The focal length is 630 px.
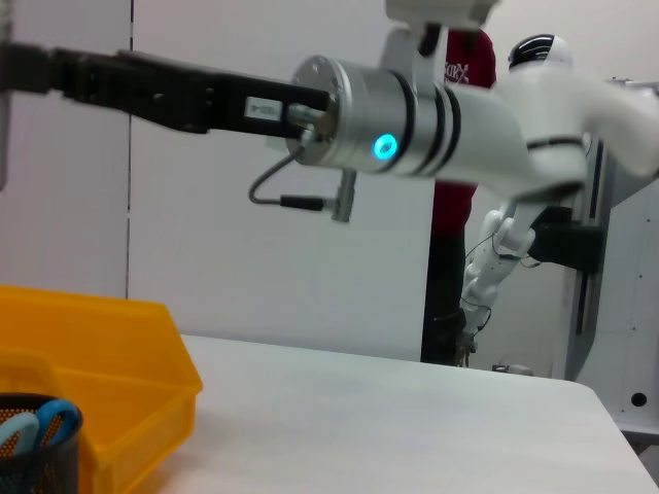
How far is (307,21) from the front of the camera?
76.1cm

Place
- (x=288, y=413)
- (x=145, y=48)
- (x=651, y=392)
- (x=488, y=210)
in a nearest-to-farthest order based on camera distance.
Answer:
(x=288, y=413) < (x=145, y=48) < (x=651, y=392) < (x=488, y=210)

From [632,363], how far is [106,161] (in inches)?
62.99

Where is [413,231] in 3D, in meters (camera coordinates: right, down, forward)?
(0.113, -0.023, 0.783)

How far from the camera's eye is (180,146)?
0.808 meters

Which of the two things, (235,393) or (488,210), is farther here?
(488,210)

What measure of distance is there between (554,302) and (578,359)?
0.596 metres

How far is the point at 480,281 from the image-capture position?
1916mm

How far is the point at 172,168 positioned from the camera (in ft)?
2.672

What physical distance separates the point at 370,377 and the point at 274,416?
0.159 metres

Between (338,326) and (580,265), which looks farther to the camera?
(580,265)

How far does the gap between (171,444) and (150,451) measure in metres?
0.033

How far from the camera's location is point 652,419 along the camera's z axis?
6.011 ft

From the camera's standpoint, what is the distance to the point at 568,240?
6.168ft

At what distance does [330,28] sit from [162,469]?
534 millimetres

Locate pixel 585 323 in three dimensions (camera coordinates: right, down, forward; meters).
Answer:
(0.777, 0.220, 1.873)

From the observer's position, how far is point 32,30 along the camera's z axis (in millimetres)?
791

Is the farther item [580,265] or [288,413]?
[580,265]

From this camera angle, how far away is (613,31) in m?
2.294

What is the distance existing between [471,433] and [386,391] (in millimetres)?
115

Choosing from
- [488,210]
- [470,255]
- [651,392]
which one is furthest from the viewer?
[488,210]

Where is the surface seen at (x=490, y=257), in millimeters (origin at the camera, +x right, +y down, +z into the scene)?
(504, 25, 1888)

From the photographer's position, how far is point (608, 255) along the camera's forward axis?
1809 mm
